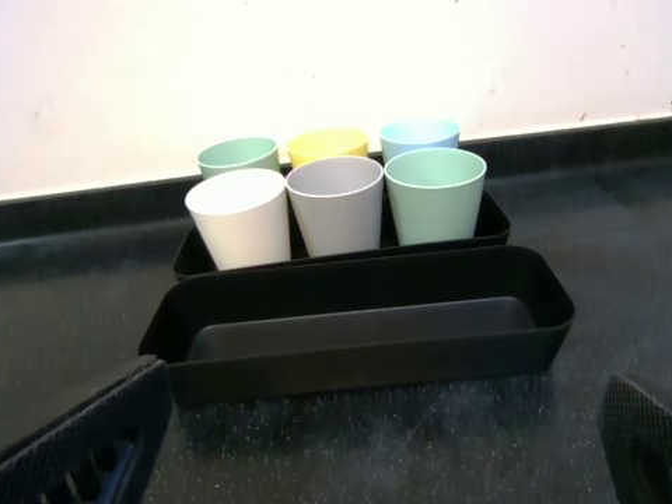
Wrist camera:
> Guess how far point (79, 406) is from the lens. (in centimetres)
7.6 centimetres
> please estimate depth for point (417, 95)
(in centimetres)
45.0 centimetres
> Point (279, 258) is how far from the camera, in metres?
0.357 metres
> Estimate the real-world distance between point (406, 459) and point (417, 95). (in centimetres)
34.3 centimetres
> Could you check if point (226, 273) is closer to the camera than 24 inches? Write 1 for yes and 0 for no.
1
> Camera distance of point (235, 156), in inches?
17.0 inches
